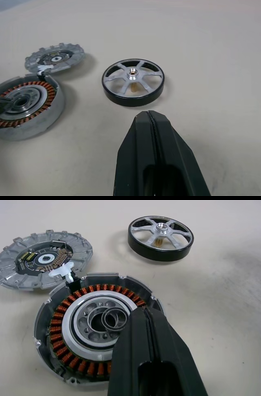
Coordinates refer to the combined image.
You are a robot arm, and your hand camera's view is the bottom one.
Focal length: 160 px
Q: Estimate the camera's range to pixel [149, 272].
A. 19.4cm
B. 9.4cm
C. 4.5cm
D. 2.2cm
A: A
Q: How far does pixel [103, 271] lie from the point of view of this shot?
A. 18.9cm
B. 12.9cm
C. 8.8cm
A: A
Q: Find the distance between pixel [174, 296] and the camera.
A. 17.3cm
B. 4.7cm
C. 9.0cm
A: A
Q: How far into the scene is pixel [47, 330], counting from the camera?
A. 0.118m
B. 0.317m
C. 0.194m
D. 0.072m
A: A
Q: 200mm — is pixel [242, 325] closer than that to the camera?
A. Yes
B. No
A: A
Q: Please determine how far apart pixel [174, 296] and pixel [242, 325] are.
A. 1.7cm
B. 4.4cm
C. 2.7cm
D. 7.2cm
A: D
